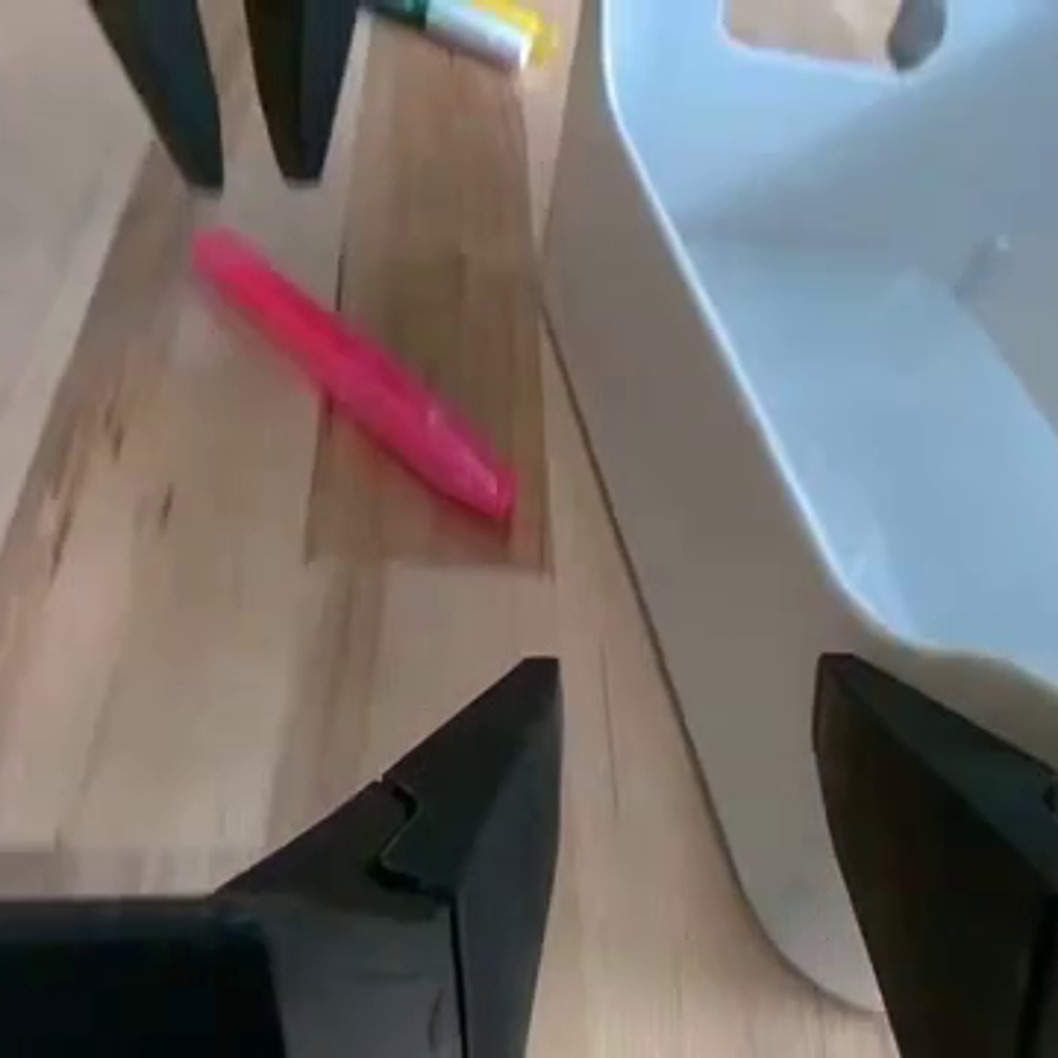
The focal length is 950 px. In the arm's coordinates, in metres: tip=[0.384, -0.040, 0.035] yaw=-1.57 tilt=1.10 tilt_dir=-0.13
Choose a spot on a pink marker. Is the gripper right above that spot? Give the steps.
Pink marker: pixel (371, 392)
Spot straight below the gripper: (598, 852)
Gap right in the image: about -0.048 m
Gap up in the image: about 0.079 m
Image right, in the arm's axes = (cos(yaw), sin(yaw)) = (cos(-1.57), sin(-1.57)) = (0.001, -1.000)
Image up, in the arm's axes = (-sin(yaw), cos(yaw)) = (1.000, 0.001)
Move = gap right * image right + gap up * image up = -0.048 * (0.001, -1.000) + 0.079 * (1.000, 0.001) = (0.079, 0.048) m
Target = tip + move = (0.384, -0.040) + (0.079, 0.048) = (0.463, 0.008) m
Length of the move = sqrt(0.079^2 + 0.048^2) = 0.092 m
Lined up (within 0.02 m)? 0.092 >= 0.02, so no
